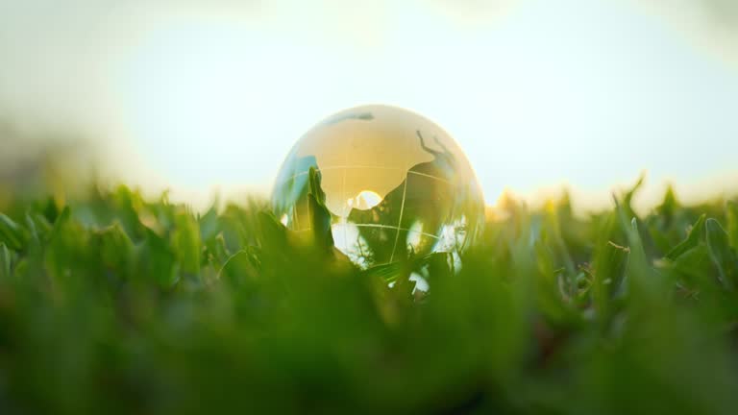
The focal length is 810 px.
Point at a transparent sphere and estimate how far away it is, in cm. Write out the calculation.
Location: (383, 186)
Edge pixels: (283, 163), (483, 209)
Apparent span = √((483 − 283)² + (209 − 163)²) = 205 px
Physical span ≈ 5.8 cm
Depth = focal length × physical span ÷ apparent span = 810 × 5.8 ÷ 205 = 22.9 cm
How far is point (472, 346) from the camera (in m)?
0.115
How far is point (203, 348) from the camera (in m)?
0.114
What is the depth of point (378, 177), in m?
0.227
